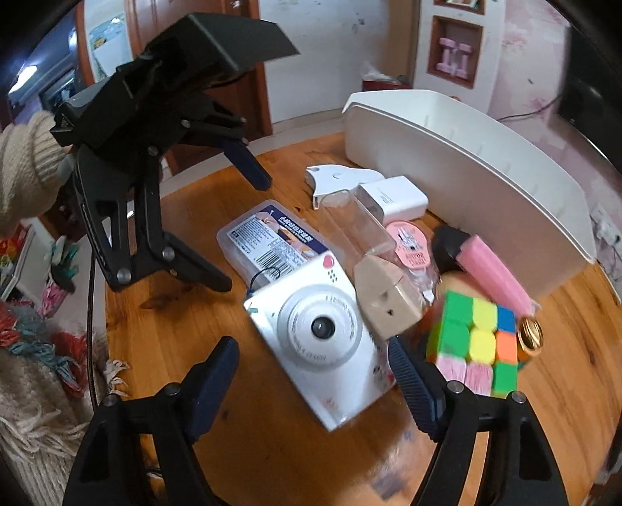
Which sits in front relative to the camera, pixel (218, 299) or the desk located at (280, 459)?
The desk located at (280, 459)
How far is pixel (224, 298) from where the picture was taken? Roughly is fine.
Roughly 18cm
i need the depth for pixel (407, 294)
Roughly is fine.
Roughly 11cm
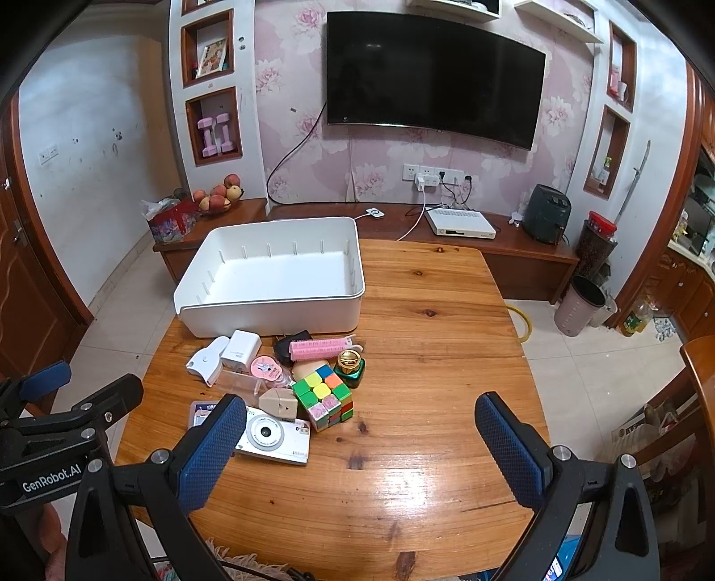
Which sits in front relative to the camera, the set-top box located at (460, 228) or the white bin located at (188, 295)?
The white bin
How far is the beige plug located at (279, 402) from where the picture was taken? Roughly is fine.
Roughly 30cm
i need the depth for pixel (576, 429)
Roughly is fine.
Roughly 90cm
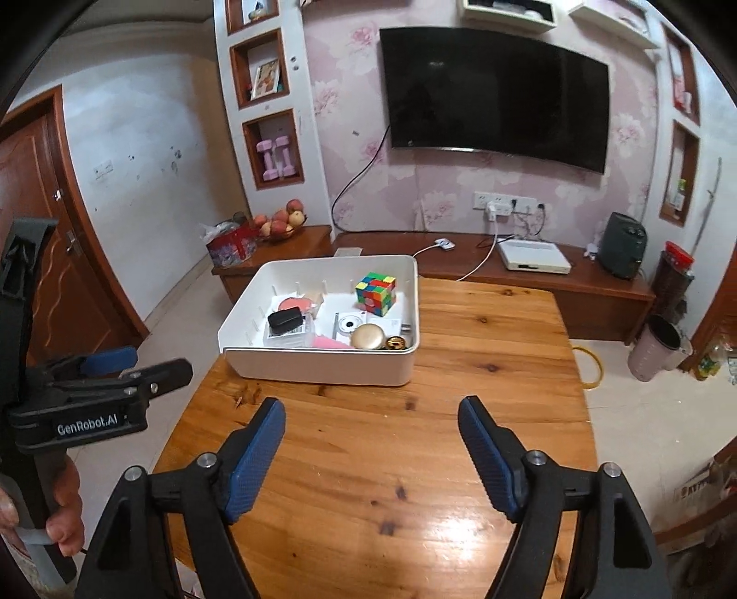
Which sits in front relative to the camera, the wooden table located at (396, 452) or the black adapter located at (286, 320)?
The wooden table
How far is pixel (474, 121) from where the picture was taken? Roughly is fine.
Roughly 93cm
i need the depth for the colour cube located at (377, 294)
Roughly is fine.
Roughly 50cm
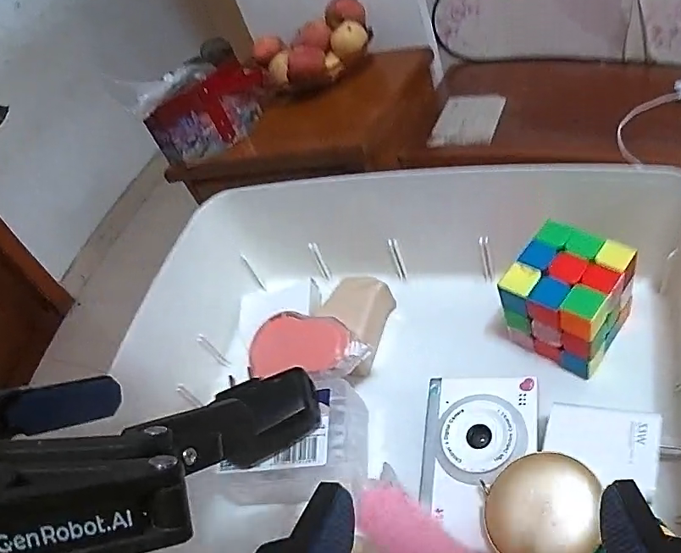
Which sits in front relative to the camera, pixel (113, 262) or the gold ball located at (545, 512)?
The gold ball located at (545, 512)
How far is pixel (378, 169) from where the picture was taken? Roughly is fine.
Roughly 91cm
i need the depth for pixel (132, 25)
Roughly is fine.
Roughly 198cm
